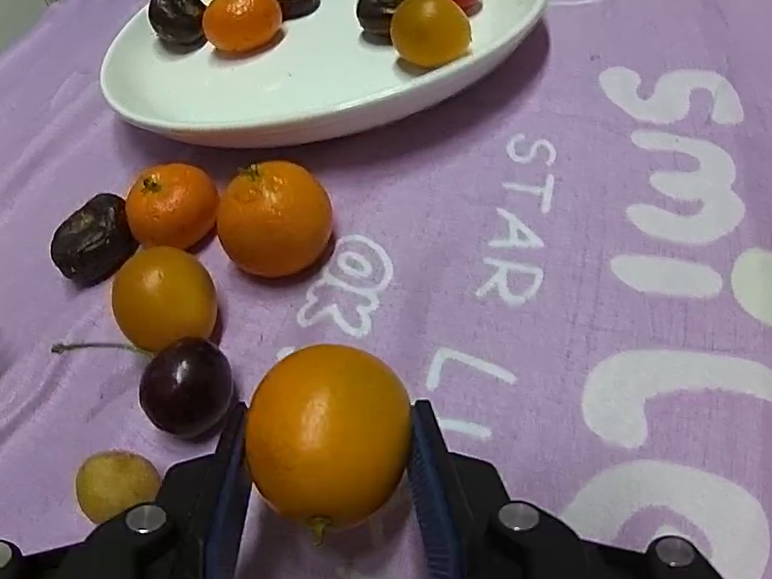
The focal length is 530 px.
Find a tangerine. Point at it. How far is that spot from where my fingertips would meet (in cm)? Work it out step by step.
Where the fingertips would meet: at (339, 430), depth: about 12.9 cm
Tangerine: at (277, 212), depth: about 17.0 cm
Ahead = object depth - fingertip depth = 17.0 - 12.9 = 4.1 cm
Right of the fingertips: about -2.0 cm
Down from the fingertips: about -5.9 cm
Straight-line distance = sqrt(ahead^2 + right^2 + down^2) = sqrt(4.1^2 + (-2.0)^2 + (-5.9)^2) = 7.5 cm
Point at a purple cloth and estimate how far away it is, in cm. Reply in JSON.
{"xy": [704, 270], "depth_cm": 14.9}
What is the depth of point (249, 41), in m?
0.27
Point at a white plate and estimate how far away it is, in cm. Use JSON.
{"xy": [324, 83], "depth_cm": 24.8}
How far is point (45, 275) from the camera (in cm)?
22.2
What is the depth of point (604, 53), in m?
0.23
